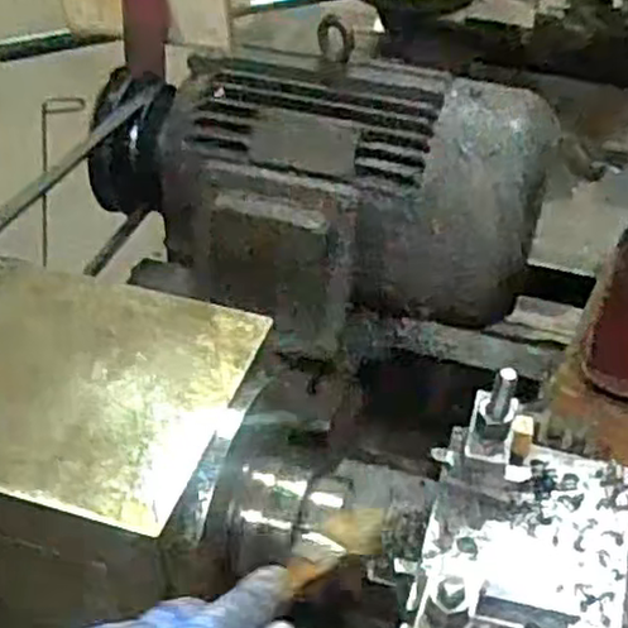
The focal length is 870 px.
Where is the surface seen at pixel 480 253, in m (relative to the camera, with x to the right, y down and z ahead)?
(0.126, -0.043, 0.675)

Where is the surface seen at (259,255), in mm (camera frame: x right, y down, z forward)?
(-41, -41, 660)

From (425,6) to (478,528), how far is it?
1.01m

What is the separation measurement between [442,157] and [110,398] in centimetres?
34.7

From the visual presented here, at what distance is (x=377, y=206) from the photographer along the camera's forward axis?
67.2 cm

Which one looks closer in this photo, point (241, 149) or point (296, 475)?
point (296, 475)

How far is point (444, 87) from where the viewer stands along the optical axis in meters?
0.70

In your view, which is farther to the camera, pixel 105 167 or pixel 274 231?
pixel 105 167

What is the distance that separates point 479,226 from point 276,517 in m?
0.33

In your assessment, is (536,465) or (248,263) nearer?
(536,465)

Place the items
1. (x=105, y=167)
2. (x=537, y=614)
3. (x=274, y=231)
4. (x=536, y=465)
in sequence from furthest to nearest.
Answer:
(x=105, y=167) > (x=274, y=231) > (x=536, y=465) > (x=537, y=614)

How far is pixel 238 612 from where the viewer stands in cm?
31.3

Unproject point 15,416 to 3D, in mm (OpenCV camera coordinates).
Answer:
(-147, 51, 424)

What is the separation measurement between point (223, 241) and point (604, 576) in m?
0.37

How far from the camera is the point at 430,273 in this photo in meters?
0.68

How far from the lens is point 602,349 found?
0.61 metres

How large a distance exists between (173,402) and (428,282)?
1.003 feet

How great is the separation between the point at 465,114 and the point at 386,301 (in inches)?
5.95

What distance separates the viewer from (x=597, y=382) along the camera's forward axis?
62.3 centimetres

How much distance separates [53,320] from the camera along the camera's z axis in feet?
1.56

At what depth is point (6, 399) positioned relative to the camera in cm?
43.2

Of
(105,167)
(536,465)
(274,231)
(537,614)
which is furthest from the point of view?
(105,167)

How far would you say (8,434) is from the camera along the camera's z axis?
41.7cm
